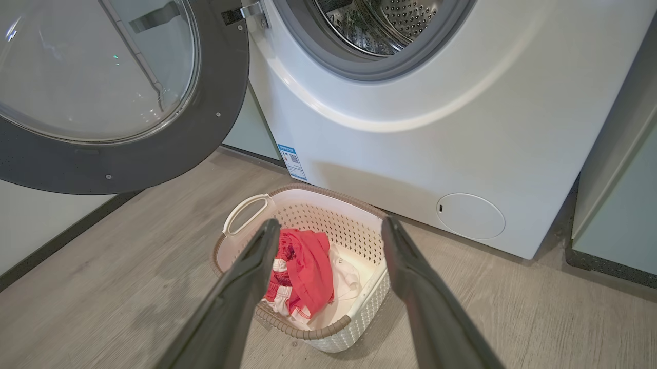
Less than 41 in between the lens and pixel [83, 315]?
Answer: Yes
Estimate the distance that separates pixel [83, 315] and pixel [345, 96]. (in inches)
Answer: I'd say 30.1 in.
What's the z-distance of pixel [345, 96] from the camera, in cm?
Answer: Maybe 44.4 cm.
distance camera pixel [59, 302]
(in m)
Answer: It's roughly 0.608 m from the lens.
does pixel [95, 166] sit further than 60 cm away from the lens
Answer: No
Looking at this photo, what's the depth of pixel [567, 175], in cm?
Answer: Roughly 29.3 cm from the viewpoint.
